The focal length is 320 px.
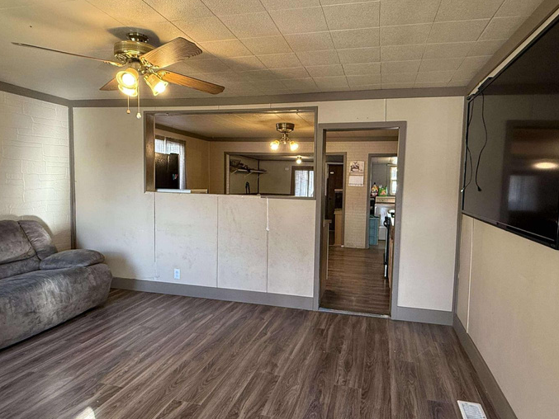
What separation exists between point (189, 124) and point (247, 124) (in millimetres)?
1089

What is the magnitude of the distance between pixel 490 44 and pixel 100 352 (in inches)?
159

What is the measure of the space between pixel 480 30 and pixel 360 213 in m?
5.13

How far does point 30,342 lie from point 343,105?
3.91 meters

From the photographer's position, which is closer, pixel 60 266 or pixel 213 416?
pixel 213 416

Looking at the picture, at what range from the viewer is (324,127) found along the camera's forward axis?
3693 millimetres

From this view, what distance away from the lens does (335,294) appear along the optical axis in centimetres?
440

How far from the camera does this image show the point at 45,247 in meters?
3.99

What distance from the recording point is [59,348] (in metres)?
3.00

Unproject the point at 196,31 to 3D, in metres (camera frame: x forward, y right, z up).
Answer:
(2.30, -0.58, 1.27)

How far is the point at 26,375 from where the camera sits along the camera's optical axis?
2.58 m

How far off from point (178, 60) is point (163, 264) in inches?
116

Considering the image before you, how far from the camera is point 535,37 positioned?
1.47 metres

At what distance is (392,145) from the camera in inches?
251

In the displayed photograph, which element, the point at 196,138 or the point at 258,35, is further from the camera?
the point at 196,138

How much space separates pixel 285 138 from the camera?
6.03 meters

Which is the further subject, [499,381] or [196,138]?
[196,138]

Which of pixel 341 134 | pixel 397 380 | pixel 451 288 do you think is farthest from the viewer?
pixel 341 134

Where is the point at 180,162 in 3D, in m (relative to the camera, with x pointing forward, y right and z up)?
(6.68, -1.99, 0.96)

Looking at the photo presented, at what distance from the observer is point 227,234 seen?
416 cm

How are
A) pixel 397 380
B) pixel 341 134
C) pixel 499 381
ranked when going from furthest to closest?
pixel 341 134
pixel 397 380
pixel 499 381

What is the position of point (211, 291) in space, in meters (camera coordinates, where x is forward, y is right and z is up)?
(4.26, -0.86, -1.07)

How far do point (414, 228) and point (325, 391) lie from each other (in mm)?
1981
